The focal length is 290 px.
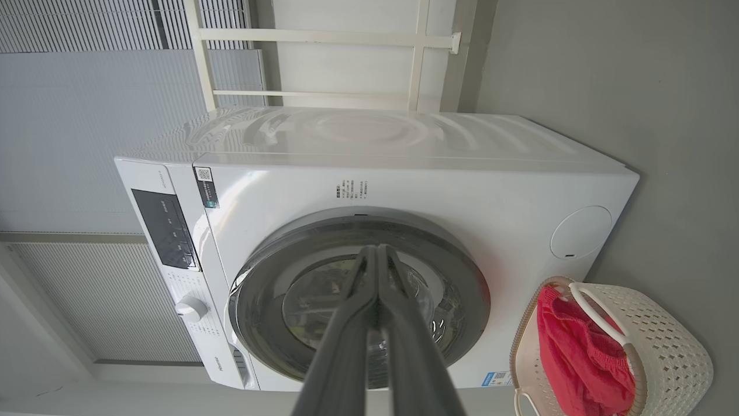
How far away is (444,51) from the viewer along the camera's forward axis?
36.42 inches

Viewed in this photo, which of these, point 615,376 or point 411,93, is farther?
point 411,93

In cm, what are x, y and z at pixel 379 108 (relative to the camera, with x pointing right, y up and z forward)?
(3.9, 35.4, 101.8)

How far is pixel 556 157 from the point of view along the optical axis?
437mm

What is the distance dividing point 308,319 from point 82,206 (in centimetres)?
134.7

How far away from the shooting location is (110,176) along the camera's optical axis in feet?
3.797

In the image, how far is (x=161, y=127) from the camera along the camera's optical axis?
106.6 centimetres

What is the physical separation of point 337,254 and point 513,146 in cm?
33.6

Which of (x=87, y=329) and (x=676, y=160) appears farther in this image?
(x=87, y=329)

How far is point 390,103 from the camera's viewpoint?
1.012 meters

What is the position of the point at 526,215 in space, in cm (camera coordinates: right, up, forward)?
(23.4, -1.1, 42.6)

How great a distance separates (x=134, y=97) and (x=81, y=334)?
5.138ft

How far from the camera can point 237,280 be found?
0.444 m

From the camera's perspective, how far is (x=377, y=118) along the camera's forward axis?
0.587 meters

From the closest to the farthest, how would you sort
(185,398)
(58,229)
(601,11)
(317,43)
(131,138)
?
1. (601,11)
2. (317,43)
3. (131,138)
4. (58,229)
5. (185,398)

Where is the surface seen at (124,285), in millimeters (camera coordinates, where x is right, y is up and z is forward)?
(-1260, -401, 1442)

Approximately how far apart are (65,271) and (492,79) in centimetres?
210.0

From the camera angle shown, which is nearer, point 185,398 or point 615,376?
point 615,376

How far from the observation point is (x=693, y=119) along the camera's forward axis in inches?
13.49

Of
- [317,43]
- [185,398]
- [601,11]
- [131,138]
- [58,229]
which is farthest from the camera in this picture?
[185,398]

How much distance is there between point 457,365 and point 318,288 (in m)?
0.378

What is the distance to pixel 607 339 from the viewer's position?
0.374m

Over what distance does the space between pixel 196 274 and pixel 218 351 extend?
0.723 feet
